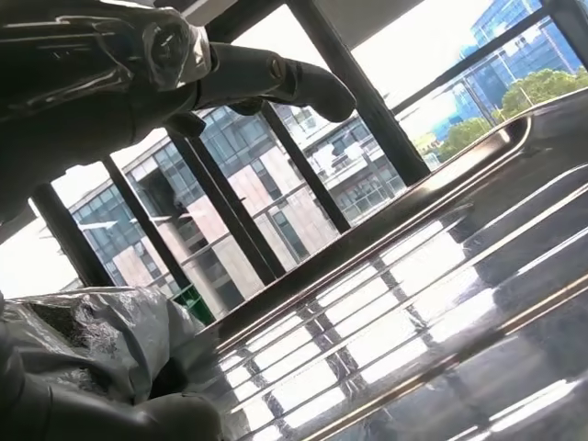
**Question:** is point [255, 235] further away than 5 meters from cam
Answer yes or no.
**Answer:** no

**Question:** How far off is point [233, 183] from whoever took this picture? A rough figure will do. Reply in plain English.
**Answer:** That's 2.1 meters.

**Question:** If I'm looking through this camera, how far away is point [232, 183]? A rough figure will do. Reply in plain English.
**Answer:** Depth: 2.1 meters.

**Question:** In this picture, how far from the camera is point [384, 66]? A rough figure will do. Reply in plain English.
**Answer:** Point [384, 66] sits about 2.1 meters away.

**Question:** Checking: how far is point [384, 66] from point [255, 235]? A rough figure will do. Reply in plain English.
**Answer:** 1.1 meters

